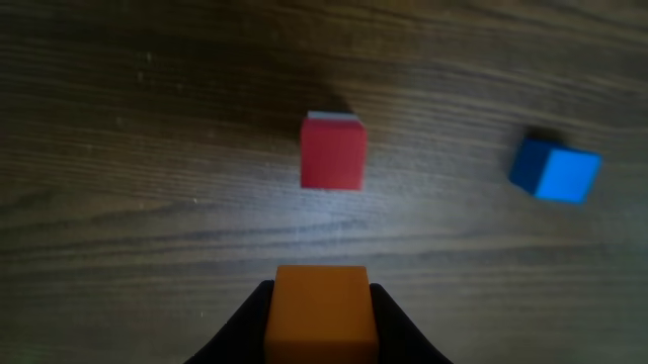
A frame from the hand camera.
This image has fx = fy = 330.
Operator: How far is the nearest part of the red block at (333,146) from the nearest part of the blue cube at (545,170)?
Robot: 10 cm
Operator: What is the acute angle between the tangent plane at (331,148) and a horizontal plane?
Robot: 2°
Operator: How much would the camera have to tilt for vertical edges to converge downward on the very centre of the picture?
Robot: 19°
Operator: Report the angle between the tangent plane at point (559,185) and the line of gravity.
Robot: 88°
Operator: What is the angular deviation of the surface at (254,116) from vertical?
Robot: 90°
